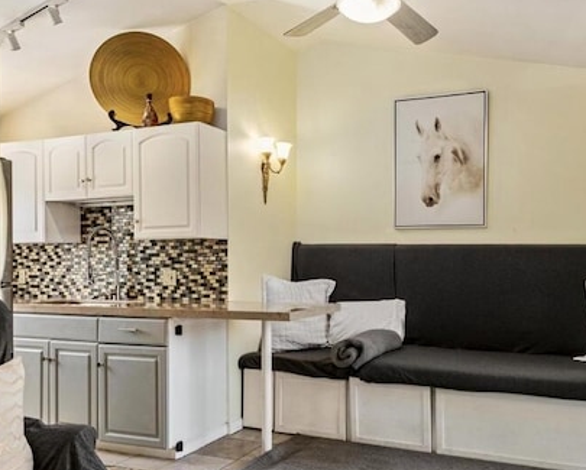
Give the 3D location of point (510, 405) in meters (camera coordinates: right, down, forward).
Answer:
(1.22, 0.96, 3.31)

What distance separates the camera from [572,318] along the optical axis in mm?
3825

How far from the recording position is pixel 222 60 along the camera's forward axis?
4207 mm

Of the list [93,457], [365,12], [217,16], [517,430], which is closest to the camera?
[93,457]

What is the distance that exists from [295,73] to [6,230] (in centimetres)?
248

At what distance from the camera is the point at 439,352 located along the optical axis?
3.96 meters

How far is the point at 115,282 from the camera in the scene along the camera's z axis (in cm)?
466

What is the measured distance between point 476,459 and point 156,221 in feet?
8.12

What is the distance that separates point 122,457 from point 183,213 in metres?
1.53

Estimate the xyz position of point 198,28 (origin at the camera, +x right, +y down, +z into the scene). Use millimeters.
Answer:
(-636, -1414, 4313)

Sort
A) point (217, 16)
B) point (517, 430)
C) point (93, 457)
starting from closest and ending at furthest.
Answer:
point (93, 457), point (517, 430), point (217, 16)

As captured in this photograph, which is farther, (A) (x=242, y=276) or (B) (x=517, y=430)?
(A) (x=242, y=276)

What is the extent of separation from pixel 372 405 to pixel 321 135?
2.18m

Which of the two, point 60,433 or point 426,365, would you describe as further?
point 426,365

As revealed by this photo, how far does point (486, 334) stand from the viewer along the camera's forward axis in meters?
4.07

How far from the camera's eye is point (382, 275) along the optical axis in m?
4.45

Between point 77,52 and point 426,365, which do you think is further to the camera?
point 77,52

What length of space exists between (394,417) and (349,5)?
7.77 ft

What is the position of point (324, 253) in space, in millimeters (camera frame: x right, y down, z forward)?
(250, 147, 4676)

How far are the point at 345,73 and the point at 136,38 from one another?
5.04ft

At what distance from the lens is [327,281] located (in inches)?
178

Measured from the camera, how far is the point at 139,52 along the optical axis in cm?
433

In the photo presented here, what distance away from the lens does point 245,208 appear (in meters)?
4.28
